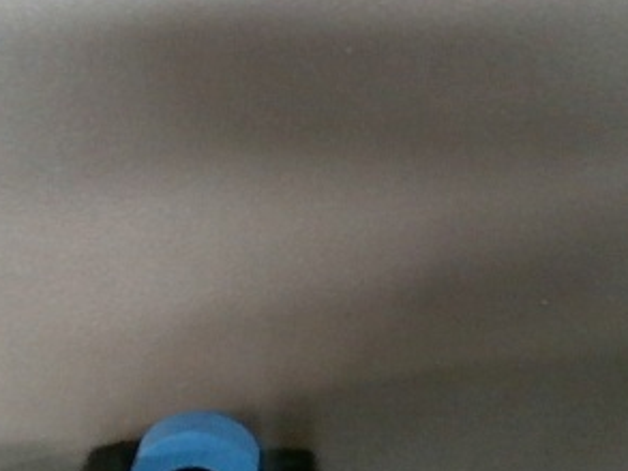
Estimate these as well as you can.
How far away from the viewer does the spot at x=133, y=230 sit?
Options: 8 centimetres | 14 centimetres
14 centimetres
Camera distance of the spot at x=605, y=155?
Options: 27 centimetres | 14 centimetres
14 centimetres
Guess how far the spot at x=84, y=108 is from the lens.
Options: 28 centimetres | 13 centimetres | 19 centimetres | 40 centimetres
13 centimetres
